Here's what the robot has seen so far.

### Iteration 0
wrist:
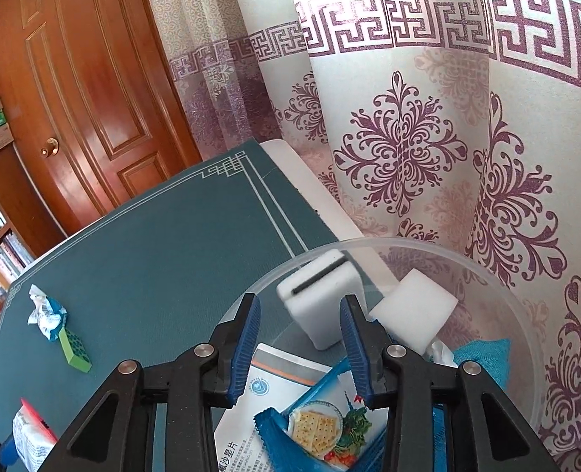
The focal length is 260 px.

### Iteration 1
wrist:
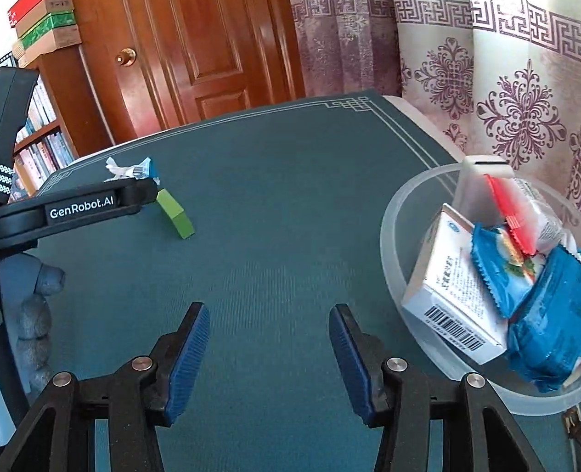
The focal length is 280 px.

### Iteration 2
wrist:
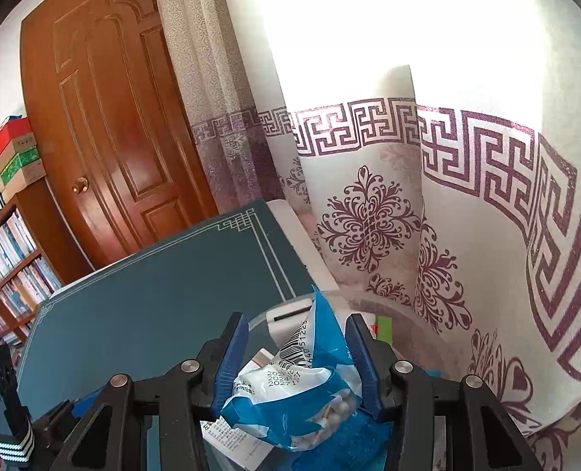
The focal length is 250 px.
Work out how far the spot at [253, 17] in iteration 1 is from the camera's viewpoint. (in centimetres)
73.5 cm

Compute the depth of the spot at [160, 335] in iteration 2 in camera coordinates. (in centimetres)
30.4 cm

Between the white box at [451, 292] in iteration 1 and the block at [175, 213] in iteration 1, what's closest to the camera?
The white box

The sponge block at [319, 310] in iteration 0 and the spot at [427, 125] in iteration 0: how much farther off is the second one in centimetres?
4.9 cm

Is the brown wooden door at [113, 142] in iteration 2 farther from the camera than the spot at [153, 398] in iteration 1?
Yep

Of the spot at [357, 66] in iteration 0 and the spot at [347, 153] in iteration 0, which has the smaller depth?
The spot at [357, 66] in iteration 0

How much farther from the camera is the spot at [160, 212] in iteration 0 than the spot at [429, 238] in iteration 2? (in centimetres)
20.8 cm

